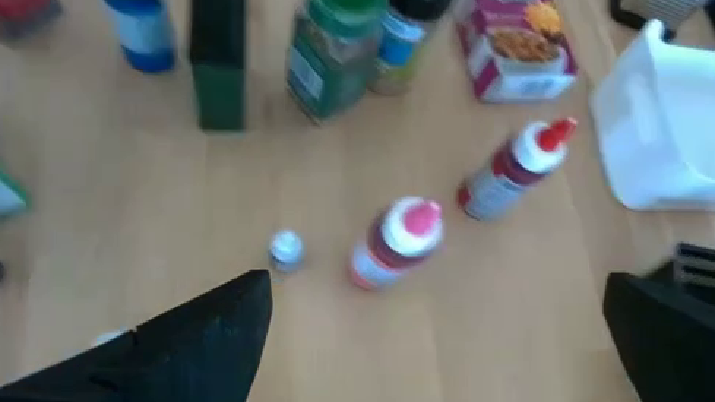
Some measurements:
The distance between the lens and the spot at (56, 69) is 33.1 cm.
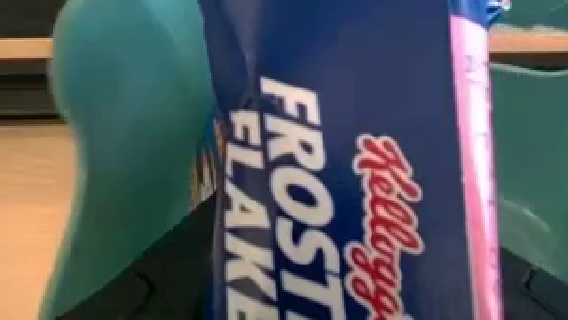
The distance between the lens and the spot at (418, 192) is 6.4 cm.
